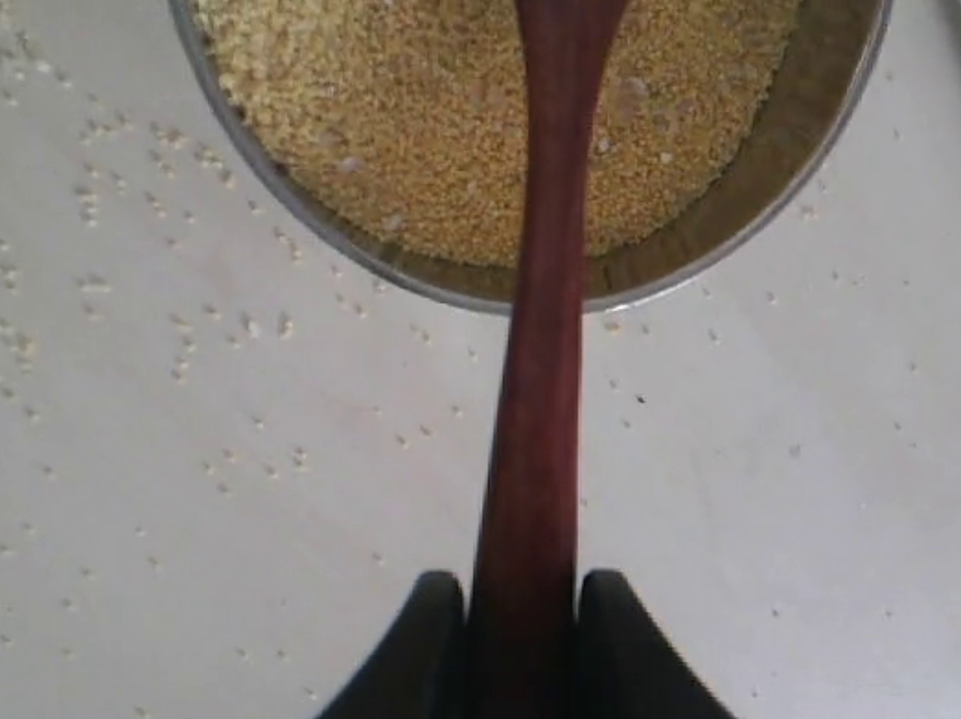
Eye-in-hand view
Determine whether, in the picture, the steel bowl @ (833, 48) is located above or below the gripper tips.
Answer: above
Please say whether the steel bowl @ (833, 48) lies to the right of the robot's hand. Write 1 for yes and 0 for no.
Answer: 1
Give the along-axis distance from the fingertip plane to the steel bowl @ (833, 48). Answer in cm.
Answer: around 10.4 centimeters
